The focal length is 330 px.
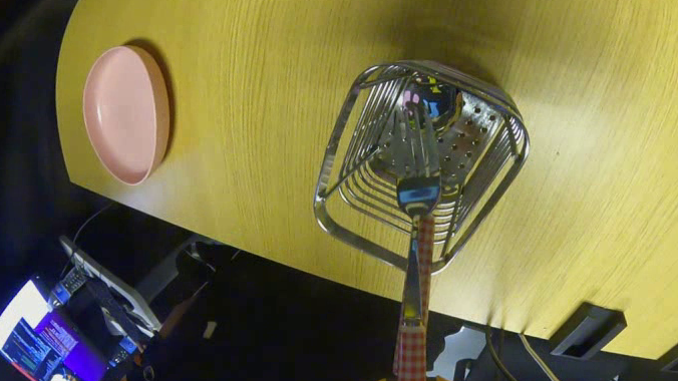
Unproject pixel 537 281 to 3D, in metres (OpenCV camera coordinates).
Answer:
(0.166, 0.084, 0.230)

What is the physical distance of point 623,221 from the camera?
0.569ft

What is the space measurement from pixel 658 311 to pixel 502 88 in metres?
0.280

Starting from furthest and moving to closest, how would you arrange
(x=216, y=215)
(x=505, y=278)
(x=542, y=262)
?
(x=216, y=215)
(x=505, y=278)
(x=542, y=262)

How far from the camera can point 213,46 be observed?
0.855 ft

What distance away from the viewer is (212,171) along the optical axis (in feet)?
1.118

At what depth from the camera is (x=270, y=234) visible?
13.68 inches

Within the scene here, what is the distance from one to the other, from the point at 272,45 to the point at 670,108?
288mm

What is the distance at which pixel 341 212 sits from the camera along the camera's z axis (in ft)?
0.958

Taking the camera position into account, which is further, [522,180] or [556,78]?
[522,180]

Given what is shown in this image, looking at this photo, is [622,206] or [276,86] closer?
[622,206]

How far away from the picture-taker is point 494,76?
180 mm

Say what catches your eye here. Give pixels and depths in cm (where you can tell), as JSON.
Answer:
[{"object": "wire cutlery holder", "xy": [469, 155]}, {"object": "empty pink plate", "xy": [124, 115]}, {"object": "tabletop", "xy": [669, 131], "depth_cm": 13.1}, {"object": "fork", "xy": [416, 283]}]

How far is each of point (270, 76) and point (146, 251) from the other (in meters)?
1.282

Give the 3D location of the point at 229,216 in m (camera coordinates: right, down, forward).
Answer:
(-0.127, 0.028, 0.365)

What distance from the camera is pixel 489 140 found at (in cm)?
19.2

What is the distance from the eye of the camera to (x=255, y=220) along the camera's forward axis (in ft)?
1.139

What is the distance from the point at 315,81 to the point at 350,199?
0.116m
